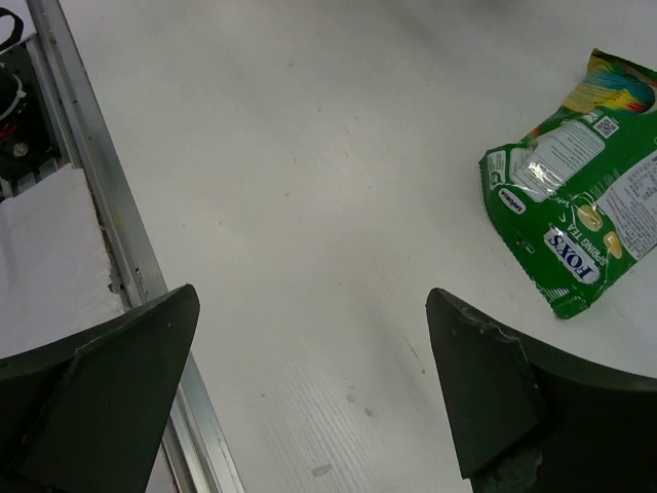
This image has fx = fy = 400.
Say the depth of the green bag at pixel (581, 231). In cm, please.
26.4 centimetres
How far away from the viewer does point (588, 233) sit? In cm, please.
26.3 centimetres
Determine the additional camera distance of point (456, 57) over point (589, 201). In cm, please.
9.8 centimetres
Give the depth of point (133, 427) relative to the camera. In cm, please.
10.3 centimetres
